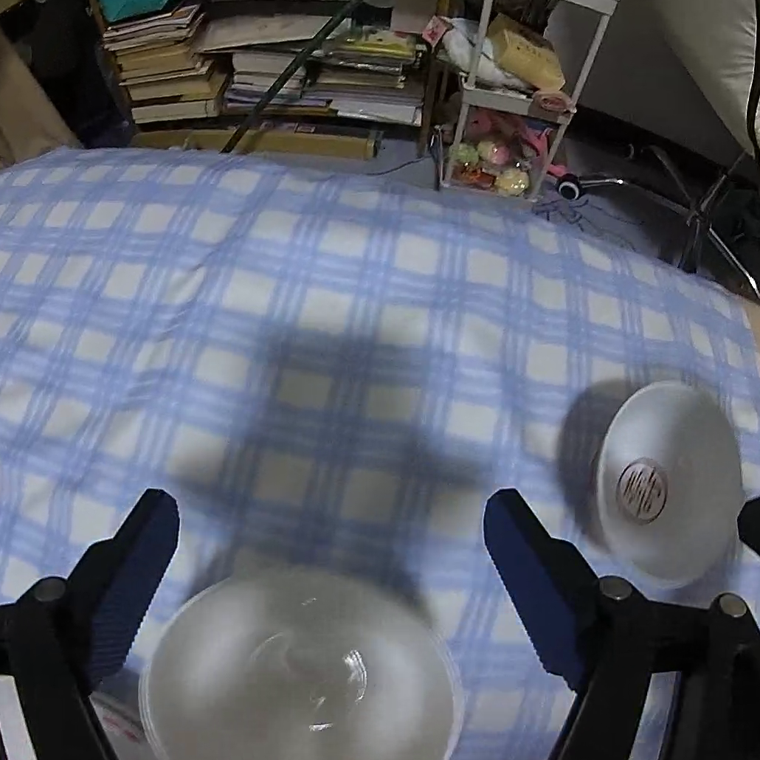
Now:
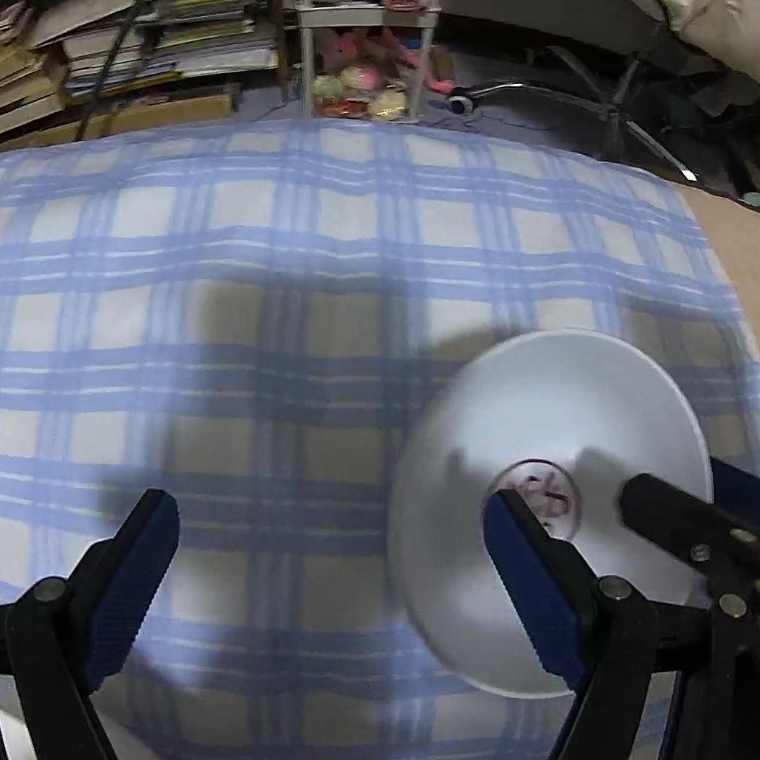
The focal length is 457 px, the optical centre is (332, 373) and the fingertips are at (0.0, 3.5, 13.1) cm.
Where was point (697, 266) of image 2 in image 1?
[747, 362]
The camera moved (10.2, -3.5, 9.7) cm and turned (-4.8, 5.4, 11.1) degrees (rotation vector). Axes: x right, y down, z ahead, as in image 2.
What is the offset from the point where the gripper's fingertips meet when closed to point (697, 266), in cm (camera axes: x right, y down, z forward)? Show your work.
Same point in image 1: (747, 362)
Lens distortion: too large to triangulate
Estimated depth ≈ 20.9 cm
Right of the camera ≈ 22.6 cm
Down from the camera ≈ -6.6 cm
Offset = (right, down, depth) - fingertips = (22.6, -6.6, 20.9) - (0.0, 3.5, 13.1) = (22.6, -10.1, 7.8) cm
Between the fingers? no
